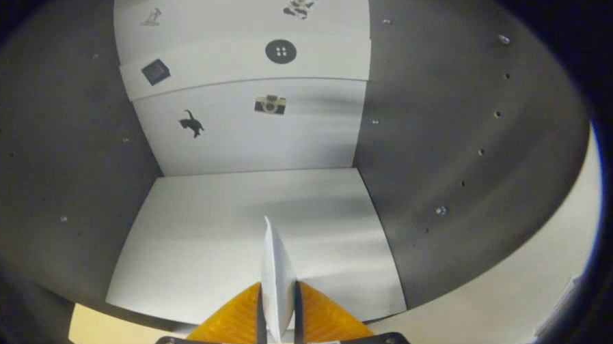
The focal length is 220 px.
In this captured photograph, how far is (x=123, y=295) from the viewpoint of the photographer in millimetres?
160

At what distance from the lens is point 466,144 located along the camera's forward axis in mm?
129

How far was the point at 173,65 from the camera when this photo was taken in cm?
24.5

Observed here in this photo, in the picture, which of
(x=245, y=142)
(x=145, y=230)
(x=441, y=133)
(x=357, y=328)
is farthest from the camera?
(x=245, y=142)

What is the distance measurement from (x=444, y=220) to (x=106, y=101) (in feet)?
1.37

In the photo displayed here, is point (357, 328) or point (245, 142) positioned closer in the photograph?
point (357, 328)

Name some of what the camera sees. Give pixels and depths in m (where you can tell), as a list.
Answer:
- pale tabletop (493, 327)
- white floor (221, 230): 0.264 m
- open cabinet (57, 169)

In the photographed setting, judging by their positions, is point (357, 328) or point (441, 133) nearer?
point (357, 328)

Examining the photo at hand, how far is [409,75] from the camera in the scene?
18.8cm

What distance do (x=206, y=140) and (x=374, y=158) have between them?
0.26 meters

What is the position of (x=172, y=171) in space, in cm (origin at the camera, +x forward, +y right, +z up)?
(36.9, -25.0, 0.7)

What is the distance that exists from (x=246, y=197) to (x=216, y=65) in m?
0.23

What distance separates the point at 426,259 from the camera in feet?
0.56

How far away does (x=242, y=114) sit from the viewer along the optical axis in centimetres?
31.8

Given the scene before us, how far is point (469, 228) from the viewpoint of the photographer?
4.82 inches

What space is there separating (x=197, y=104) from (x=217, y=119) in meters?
0.04

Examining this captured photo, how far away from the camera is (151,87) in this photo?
0.26 m

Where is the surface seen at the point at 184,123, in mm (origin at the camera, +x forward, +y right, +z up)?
(312, -189, 94)
